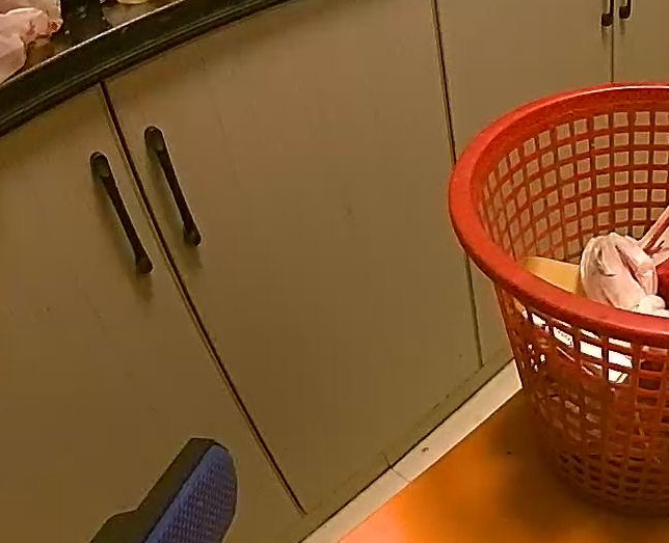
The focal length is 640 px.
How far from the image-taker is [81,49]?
0.489 metres

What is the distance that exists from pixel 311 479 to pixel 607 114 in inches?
28.13

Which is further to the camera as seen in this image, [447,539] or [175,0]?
[175,0]

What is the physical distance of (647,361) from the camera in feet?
0.699

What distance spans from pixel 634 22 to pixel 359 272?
65.7cm

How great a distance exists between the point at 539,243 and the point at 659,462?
0.148 m

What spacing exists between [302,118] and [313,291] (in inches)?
8.26

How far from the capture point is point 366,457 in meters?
0.961

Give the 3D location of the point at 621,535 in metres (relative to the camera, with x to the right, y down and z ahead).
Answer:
(0.152, 0.149, 0.306)

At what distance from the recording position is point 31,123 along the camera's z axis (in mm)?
492

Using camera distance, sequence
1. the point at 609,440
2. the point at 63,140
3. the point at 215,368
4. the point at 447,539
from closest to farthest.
1. the point at 609,440
2. the point at 447,539
3. the point at 63,140
4. the point at 215,368

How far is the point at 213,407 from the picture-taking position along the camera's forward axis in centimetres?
73.3

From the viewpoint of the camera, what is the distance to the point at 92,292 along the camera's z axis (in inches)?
23.15

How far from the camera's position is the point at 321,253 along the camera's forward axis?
29.44 inches

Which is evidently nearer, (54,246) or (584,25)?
(54,246)

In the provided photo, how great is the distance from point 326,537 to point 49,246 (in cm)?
64.3

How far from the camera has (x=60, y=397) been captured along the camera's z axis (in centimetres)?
60.3

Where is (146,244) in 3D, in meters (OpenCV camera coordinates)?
(-0.185, -0.025, 0.607)

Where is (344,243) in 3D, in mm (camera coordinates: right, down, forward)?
(12, -33, 763)

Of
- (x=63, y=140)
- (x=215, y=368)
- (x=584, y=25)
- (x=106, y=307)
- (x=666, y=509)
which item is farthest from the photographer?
(x=584, y=25)

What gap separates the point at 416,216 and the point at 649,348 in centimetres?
62.0

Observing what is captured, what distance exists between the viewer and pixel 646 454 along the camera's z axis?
262 millimetres

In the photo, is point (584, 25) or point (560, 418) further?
point (584, 25)
